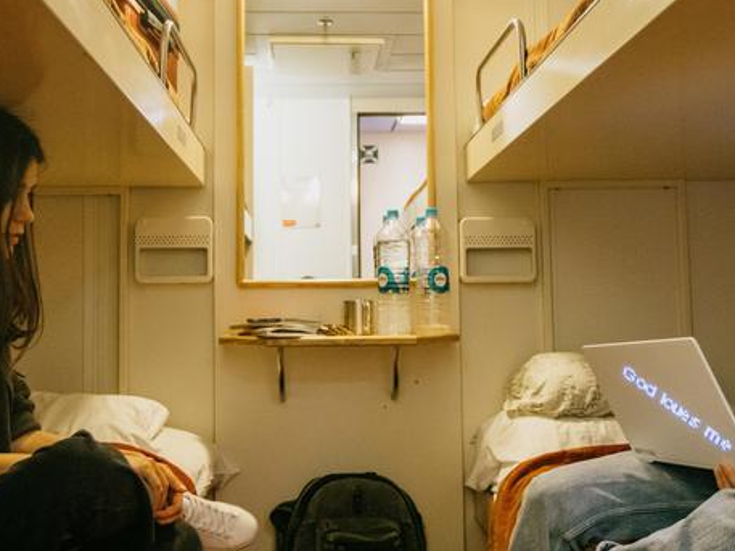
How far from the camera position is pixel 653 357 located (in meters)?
1.08

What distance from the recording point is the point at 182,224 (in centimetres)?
200

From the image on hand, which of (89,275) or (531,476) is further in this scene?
(89,275)

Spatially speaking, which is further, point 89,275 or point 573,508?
point 89,275

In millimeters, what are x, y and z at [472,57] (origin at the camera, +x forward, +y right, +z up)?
(2077, 313, 650)

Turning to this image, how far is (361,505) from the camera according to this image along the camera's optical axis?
182 cm

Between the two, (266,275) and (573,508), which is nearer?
(573,508)

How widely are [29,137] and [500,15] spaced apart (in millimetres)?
1461

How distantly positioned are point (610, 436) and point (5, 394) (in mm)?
1310

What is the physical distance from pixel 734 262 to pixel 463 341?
33.8 inches

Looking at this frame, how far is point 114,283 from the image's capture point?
2.01m

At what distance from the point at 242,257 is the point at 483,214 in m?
0.71

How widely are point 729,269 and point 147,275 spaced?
5.61 feet

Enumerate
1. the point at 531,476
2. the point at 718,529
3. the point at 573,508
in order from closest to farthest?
the point at 718,529, the point at 573,508, the point at 531,476

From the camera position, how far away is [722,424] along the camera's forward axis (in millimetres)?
1003

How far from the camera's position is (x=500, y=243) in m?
2.03

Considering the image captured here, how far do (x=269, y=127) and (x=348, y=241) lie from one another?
0.41m

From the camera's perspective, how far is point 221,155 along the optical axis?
204 centimetres

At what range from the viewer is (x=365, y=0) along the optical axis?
209 cm

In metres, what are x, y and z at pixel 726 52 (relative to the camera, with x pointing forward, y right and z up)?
(1.05, 0.54, 0.34)

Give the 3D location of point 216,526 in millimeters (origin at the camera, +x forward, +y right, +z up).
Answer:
(1245, -262, -437)

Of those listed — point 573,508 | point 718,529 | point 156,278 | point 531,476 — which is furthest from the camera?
point 156,278

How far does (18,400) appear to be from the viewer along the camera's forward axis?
1287 millimetres
